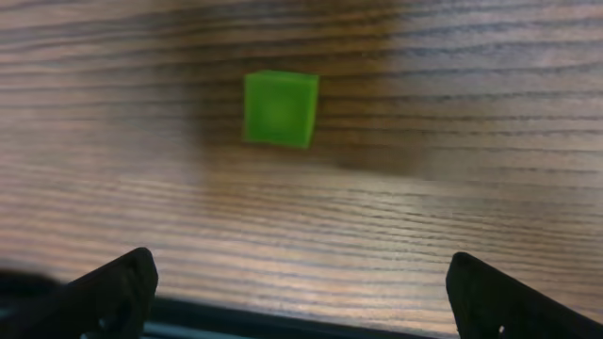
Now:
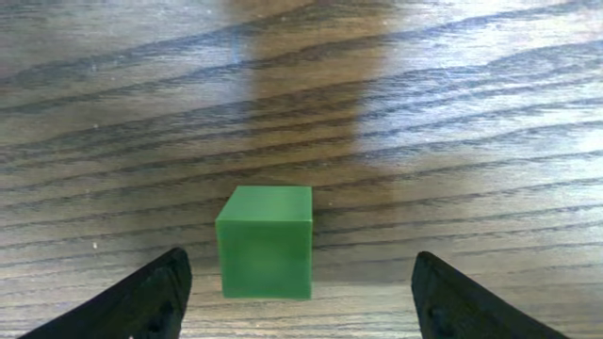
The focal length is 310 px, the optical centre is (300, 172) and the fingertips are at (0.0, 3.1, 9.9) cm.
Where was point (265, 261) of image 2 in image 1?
[277, 113]
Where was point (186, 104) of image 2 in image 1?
out of view
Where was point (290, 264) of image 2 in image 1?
[295, 117]
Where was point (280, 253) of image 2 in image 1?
[289, 108]
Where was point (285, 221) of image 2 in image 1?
[294, 81]
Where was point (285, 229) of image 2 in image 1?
[294, 87]
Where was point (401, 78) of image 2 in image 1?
out of view
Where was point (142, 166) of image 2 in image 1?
[194, 47]
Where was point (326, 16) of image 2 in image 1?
out of view
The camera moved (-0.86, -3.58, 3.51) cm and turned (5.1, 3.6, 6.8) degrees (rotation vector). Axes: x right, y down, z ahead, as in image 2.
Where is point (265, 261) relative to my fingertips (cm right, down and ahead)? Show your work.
Same point in image 1: (277, 113)
Lens distortion: small
With the camera's turn undone = (277, 113) rotated by (-5.1, -3.6, -6.8) degrees = (253, 145)
Parallax in y = 145 − 261 = -116 px
Pixels from centre = 145 − 172 = -27 px
Depth = (focal length × move down − pixels from centre × move ahead) / parallax = (310 × (-3.58) − (-27) × 3.51) / (-116) = (-1109.8 − (-94.77)) / (-116) = -1015.03 / (-116) = 8.8 cm
Right of the camera = (x − centre x) × depth / focal length = (265 − 300) × 8.8 / 310 = -1.0 cm
Down from the camera = (y − centre y) × depth / focal length = (261 − 172) × 8.8 / 310 = 2.5 cm
From the fingertips = (right, down, depth) − fingertips = (-1.0, 2.5, 8.8) − (0.0, 3.1, 9.9) = (-1.0, -0.6, -1.1) cm
Between the fingers? yes
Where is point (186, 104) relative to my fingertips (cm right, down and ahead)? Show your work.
Same point in image 1: out of view, so can't triangulate
Depth by eye ≈ 10.0 cm
Right of the camera = (x − centre x) × depth / focal length = (186 − 300) × 10.0 / 310 = -3.7 cm
Down from the camera = (y − centre y) × depth / focal length = (104 − 172) × 10.0 / 310 = -2.2 cm
From the fingertips = (right, down, depth) − fingertips = (-3.7, -2.2, 10.0) − (0.0, 3.1, 9.9) = (-3.7, -5.3, 0.1) cm
Between the fingers? no
